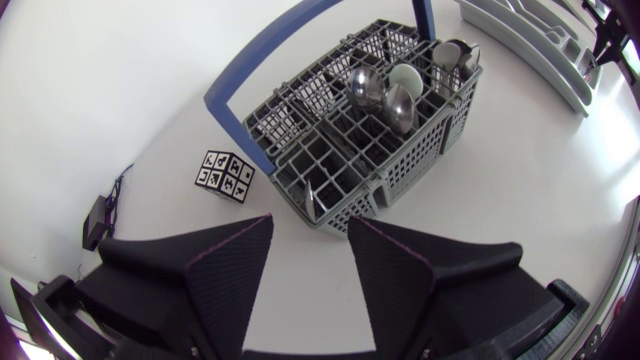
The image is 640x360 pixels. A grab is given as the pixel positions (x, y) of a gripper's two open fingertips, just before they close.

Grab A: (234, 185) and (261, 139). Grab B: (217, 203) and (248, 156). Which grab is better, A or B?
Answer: B

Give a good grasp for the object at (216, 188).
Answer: [[216, 200], [242, 155]]

